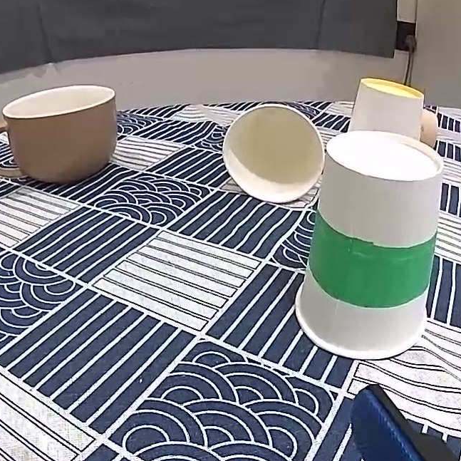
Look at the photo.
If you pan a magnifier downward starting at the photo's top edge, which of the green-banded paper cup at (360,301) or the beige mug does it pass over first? the beige mug
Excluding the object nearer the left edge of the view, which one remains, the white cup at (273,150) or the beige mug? the white cup
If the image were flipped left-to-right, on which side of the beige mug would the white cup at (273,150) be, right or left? left
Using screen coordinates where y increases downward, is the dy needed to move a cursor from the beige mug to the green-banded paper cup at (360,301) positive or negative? positive
